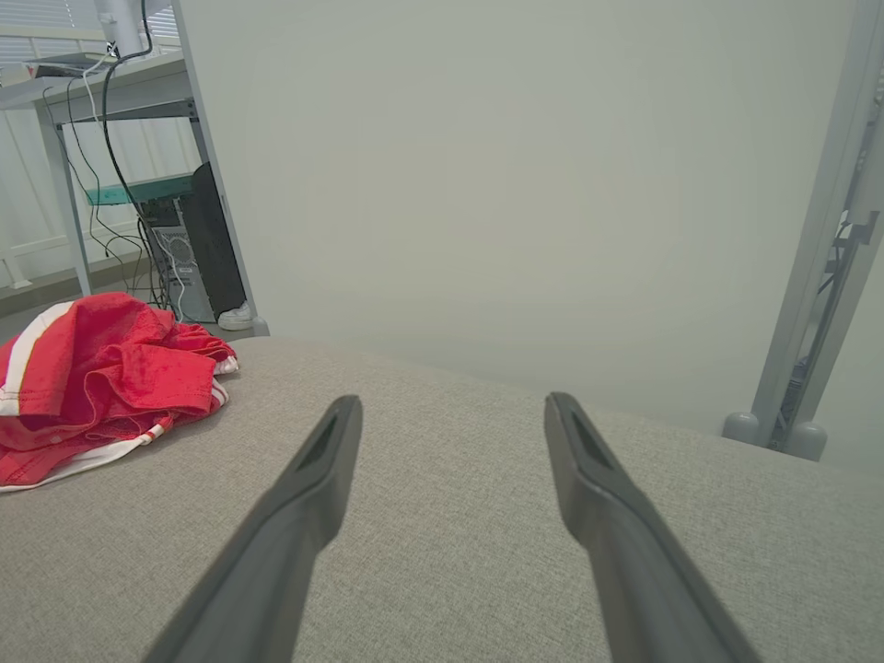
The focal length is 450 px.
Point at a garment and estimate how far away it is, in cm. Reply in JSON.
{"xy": [98, 380], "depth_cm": 35.0}
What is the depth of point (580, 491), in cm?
8.5
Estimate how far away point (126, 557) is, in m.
0.269
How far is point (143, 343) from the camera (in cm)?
39.6
